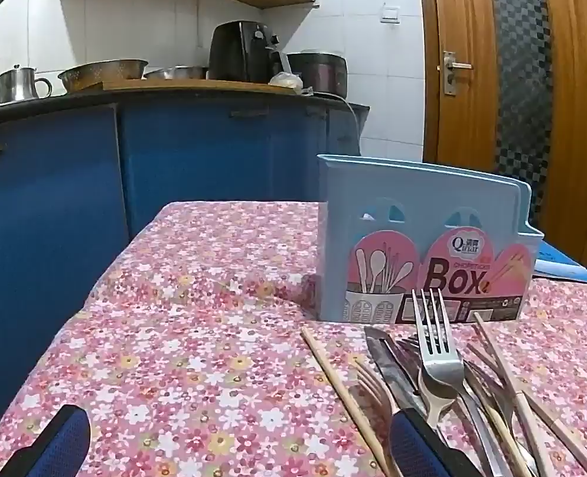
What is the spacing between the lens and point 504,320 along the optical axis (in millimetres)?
265

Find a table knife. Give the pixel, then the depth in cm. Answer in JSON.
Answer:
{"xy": [392, 374], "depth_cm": 19.3}

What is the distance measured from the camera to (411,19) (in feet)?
4.31

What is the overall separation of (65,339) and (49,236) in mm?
326

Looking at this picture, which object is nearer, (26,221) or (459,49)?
(26,221)

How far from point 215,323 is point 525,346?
9.06 inches

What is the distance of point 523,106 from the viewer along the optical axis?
116.5 cm

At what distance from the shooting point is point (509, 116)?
1201 mm

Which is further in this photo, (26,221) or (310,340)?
(26,221)

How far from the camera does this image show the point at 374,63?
145.9 cm

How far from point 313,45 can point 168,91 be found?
1201 millimetres

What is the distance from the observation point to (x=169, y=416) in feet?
0.51

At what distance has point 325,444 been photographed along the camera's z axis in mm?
146

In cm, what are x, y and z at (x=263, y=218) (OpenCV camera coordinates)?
(-3.9, -2.6, 47.6)

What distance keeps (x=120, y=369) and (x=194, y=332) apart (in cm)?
5.6

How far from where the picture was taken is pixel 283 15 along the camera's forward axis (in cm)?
155.5

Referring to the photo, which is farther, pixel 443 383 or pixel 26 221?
pixel 26 221

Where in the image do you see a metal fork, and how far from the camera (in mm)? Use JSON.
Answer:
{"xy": [436, 344], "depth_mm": 199}

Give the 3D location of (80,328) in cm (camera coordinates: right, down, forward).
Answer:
(-15.2, 6.0, 22.2)
